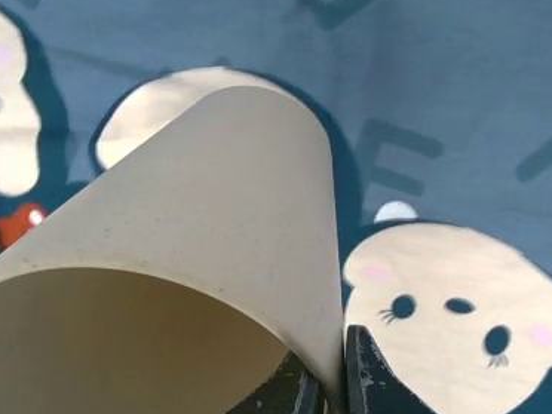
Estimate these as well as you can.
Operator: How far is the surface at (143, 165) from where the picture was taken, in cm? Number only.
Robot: 15.1
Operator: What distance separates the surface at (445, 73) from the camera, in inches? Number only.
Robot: 10.8
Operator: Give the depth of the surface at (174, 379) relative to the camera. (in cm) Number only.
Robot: 17.9
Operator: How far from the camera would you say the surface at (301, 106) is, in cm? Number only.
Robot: 29.9
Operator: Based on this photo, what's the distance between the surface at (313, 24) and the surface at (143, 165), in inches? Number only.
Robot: 6.5
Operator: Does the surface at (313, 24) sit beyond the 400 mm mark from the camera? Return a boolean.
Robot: false
